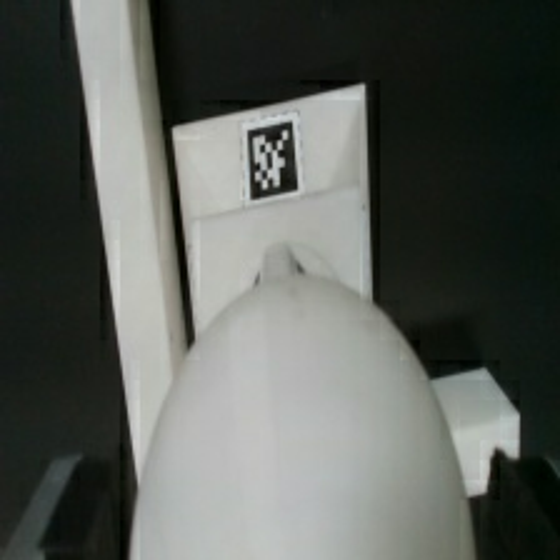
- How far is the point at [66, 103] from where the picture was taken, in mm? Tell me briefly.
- The distance from the camera to the point at [66, 103] is 179 millimeters.
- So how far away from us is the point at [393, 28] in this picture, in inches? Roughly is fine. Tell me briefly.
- Measured from the camera, the point at [393, 28] is 7 inches away.
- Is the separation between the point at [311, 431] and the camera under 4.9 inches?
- Yes.
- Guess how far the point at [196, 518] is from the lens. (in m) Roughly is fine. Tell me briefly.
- The range from the camera to the point at [196, 518] is 0.06 meters.
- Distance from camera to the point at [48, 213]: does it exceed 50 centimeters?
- No.
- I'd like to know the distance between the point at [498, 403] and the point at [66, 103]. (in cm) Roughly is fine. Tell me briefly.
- The distance of the point at [498, 403] from the point at [66, 103] is about 21 centimeters.
